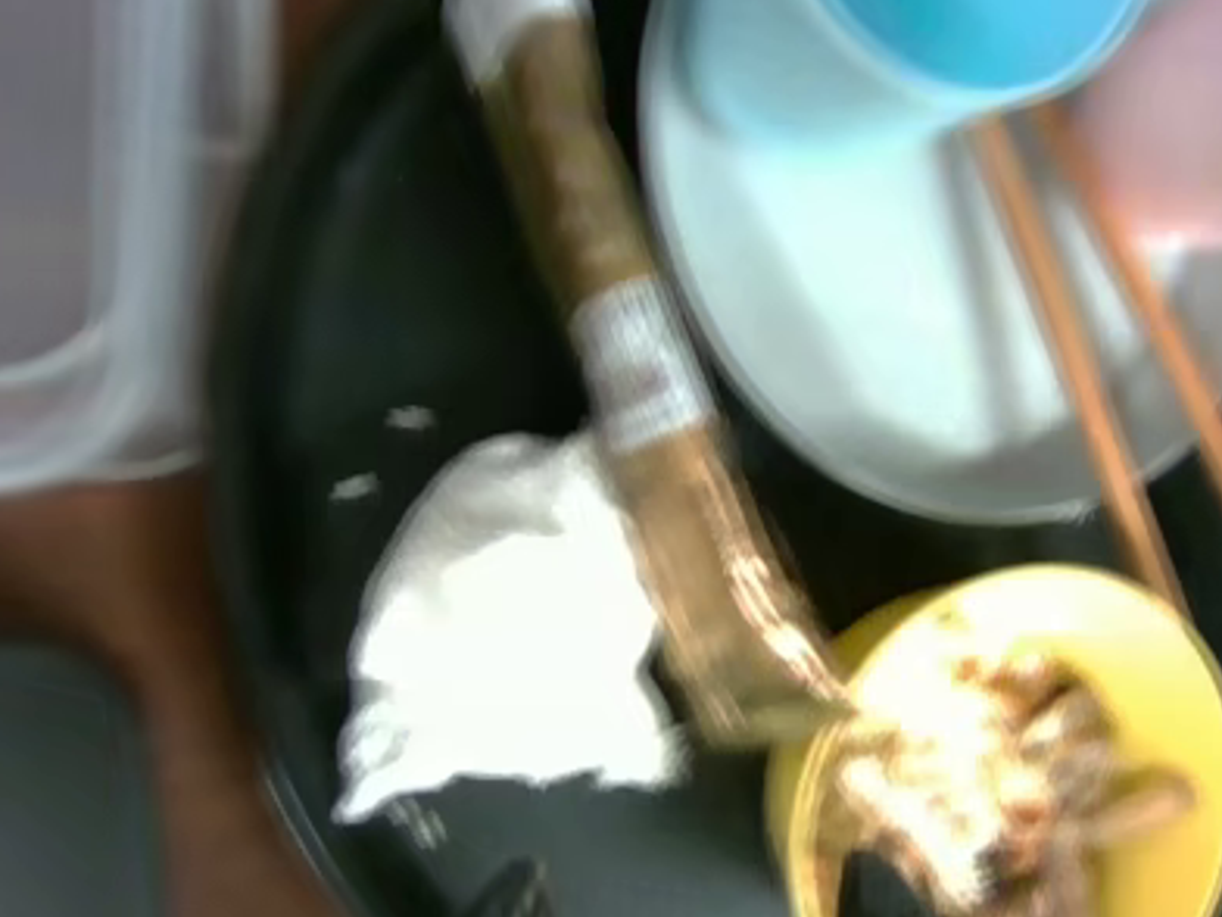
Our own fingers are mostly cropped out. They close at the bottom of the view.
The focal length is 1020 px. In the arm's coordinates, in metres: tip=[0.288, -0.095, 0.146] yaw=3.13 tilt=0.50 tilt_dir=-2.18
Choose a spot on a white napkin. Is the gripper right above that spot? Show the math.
White napkin: at (503, 634)
Spot straight below the gripper: (524, 676)
Offset right in the image: about -0.005 m
Offset up in the image: about 0.009 m
Image right, in the arm's axes = (cos(yaw), sin(yaw)) = (cos(3.13), sin(3.13)) = (-1.000, 0.012)
Image up, in the arm's axes = (-sin(yaw), cos(yaw)) = (-0.012, -1.000)
Move = offset right * image right + offset up * image up = -0.005 * (-1.000, 0.012) + 0.009 * (-0.012, -1.000) = (0.005, -0.009) m
Goal = tip + move = (0.288, -0.095) + (0.005, -0.009) = (0.293, -0.104) m
Length of the move = sqrt(0.005^2 + (-0.009)^2) = 0.010 m
Lined up (within 0.02 m)? 0.010 < 0.02, so yes
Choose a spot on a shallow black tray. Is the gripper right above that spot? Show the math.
Shallow black tray: at (384, 310)
Spot straight below the gripper: (524, 676)
Offset right in the image: about -0.029 m
Offset up in the image: about 0.080 m
Image right, in the arm's axes = (cos(yaw), sin(yaw)) = (cos(3.13), sin(3.13)) = (-1.000, 0.012)
Image up, in the arm's axes = (-sin(yaw), cos(yaw)) = (-0.012, -1.000)
Move = offset right * image right + offset up * image up = -0.029 * (-1.000, 0.012) + 0.080 * (-0.012, -1.000) = (0.028, -0.080) m
Goal = tip + move = (0.288, -0.095) + (0.028, -0.080) = (0.316, -0.175) m
Length of the move = sqrt(0.028^2 + (-0.080)^2) = 0.085 m
Lined up (within 0.02 m)? 0.085 >= 0.02, so no
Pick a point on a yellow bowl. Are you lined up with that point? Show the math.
Yellow bowl: at (1092, 619)
Spot straight below the gripper: (524, 676)
Offset right in the image: about 0.146 m
Offset up in the image: about 0.008 m
Image right, in the arm's axes = (cos(yaw), sin(yaw)) = (cos(3.13), sin(3.13)) = (-1.000, 0.012)
Image up, in the arm's axes = (-sin(yaw), cos(yaw)) = (-0.012, -1.000)
Move = offset right * image right + offset up * image up = 0.146 * (-1.000, 0.012) + 0.008 * (-0.012, -1.000) = (-0.146, -0.006) m
Goal = tip + move = (0.288, -0.095) + (-0.146, -0.006) = (0.142, -0.101) m
Length of the move = sqrt((-0.146)^2 + (-0.006)^2) = 0.146 m
Lined up (within 0.02 m)? 0.146 >= 0.02, so no
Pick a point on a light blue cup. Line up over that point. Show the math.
Light blue cup: at (830, 60)
Spot straight below the gripper: (524, 676)
Offset right in the image: about 0.048 m
Offset up in the image: about 0.116 m
Image right, in the arm's axes = (cos(yaw), sin(yaw)) = (cos(3.13), sin(3.13)) = (-1.000, 0.012)
Image up, in the arm's axes = (-sin(yaw), cos(yaw)) = (-0.012, -1.000)
Move = offset right * image right + offset up * image up = 0.048 * (-1.000, 0.012) + 0.116 * (-0.012, -1.000) = (-0.049, -0.115) m
Goal = tip + move = (0.288, -0.095) + (-0.049, -0.115) = (0.239, -0.210) m
Length of the move = sqrt((-0.049)^2 + (-0.115)^2) = 0.125 m
Already lined up (within 0.02 m)? 0.125 >= 0.02, so no
